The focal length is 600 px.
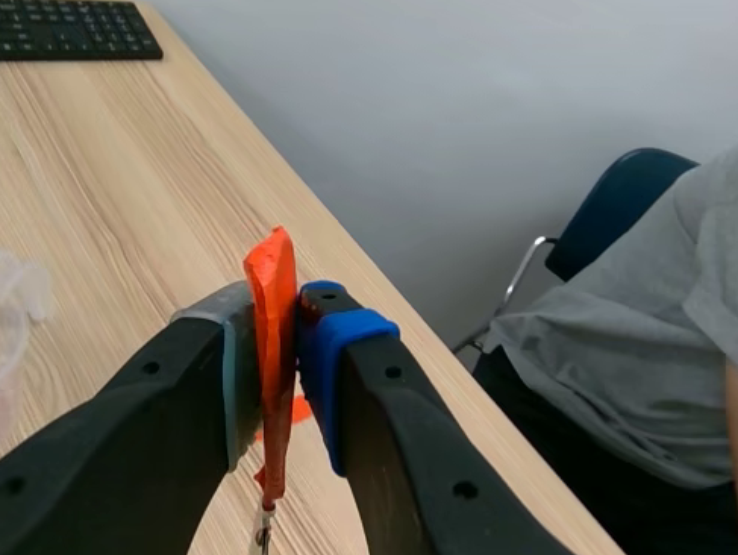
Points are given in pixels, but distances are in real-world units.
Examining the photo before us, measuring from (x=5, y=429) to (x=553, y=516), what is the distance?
390 millimetres

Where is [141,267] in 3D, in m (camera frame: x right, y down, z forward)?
(-0.191, -0.008, 0.491)

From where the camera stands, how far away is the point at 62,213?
501 millimetres

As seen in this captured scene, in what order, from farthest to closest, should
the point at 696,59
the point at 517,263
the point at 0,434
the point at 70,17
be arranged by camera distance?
the point at 517,263 > the point at 696,59 > the point at 70,17 > the point at 0,434

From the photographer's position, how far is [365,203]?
3.270 ft

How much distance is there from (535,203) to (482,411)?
550 mm

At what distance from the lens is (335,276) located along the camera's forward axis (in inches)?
21.96

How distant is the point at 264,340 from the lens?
0.361 feet

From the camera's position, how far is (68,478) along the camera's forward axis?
6.2 cm

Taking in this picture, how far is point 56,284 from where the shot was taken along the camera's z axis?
0.451 meters

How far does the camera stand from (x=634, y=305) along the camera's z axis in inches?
26.62

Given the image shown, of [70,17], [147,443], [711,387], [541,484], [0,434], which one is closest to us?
[147,443]

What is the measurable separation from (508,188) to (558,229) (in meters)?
0.120

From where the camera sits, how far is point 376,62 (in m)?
0.840

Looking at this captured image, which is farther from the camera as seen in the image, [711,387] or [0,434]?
[711,387]

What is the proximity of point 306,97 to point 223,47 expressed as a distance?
136mm

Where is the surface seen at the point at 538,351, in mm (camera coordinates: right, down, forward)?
(210, 91, 741)

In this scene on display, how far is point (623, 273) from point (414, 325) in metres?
0.301

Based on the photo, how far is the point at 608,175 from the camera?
2.715 ft

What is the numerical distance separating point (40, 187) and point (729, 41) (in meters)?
0.838

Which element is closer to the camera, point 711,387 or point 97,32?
point 711,387

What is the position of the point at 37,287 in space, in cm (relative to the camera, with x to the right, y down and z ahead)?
(-21.4, 0.6, 37.2)

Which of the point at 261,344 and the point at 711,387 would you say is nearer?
the point at 261,344
